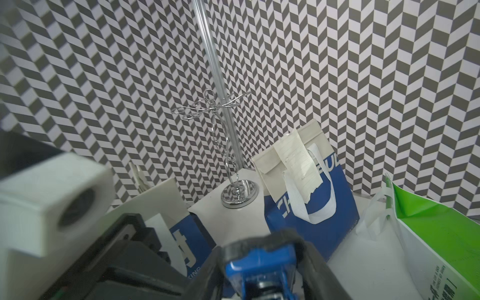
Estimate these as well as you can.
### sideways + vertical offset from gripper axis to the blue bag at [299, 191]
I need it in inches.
Right by 3.6 in; down by 4.7 in.

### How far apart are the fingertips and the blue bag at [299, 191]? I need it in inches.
Approximately 10.1 in.

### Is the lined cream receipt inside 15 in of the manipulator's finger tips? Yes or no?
Yes.

